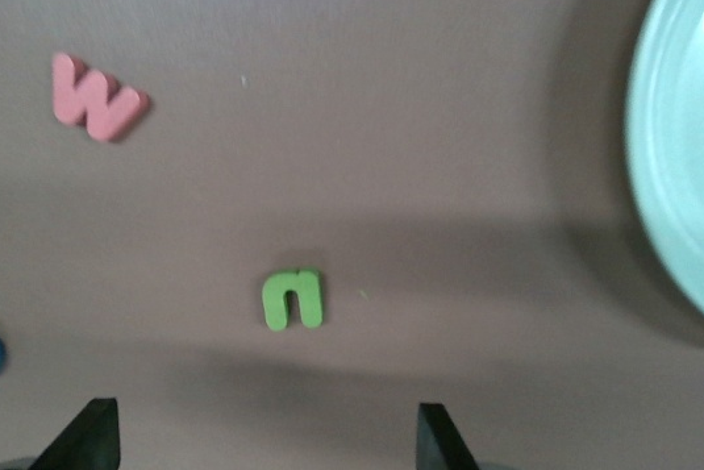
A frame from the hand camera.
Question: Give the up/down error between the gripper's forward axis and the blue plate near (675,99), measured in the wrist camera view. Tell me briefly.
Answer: 103 mm up in the tool frame.

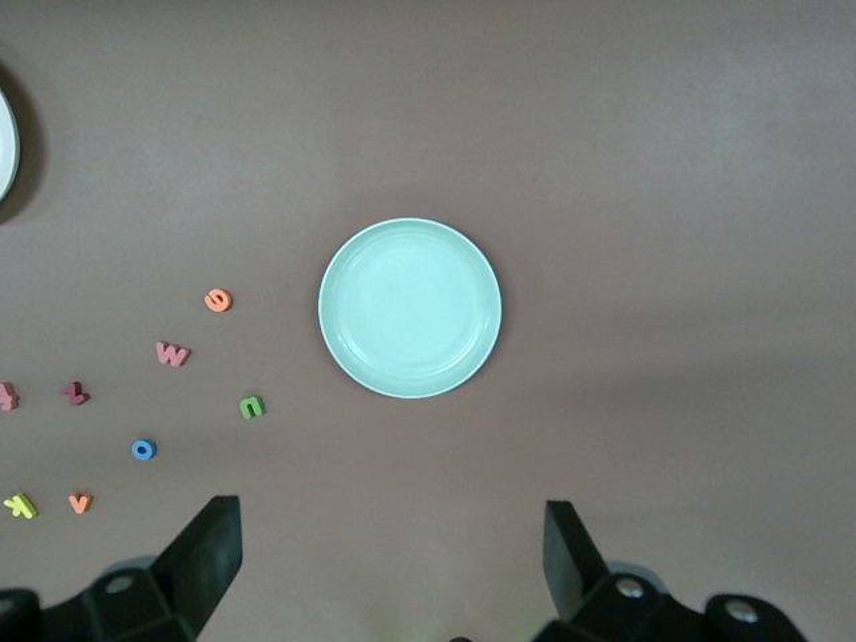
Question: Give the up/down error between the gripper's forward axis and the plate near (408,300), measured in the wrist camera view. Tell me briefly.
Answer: 37 mm up in the tool frame.

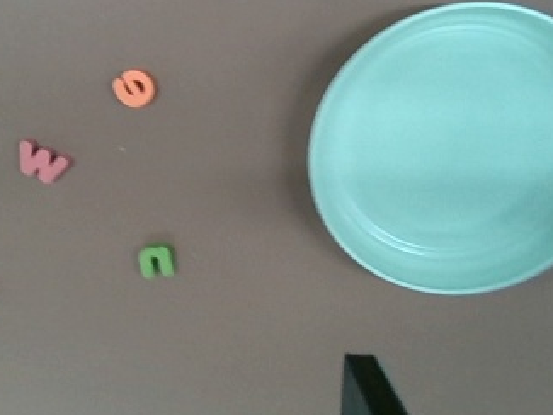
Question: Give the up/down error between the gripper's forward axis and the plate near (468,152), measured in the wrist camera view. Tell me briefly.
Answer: 12 mm up in the tool frame.

